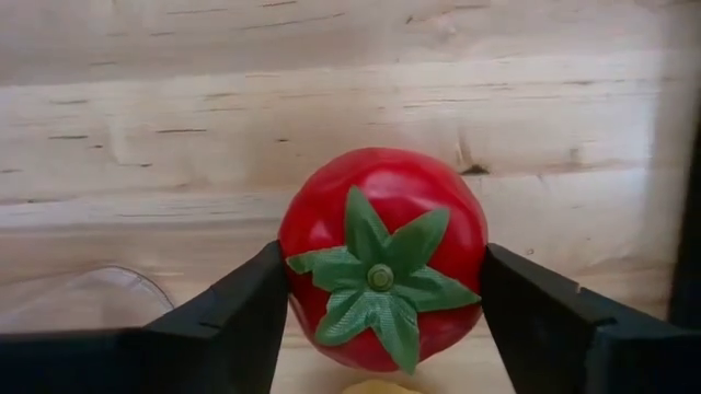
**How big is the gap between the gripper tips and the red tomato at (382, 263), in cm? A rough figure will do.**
2 cm

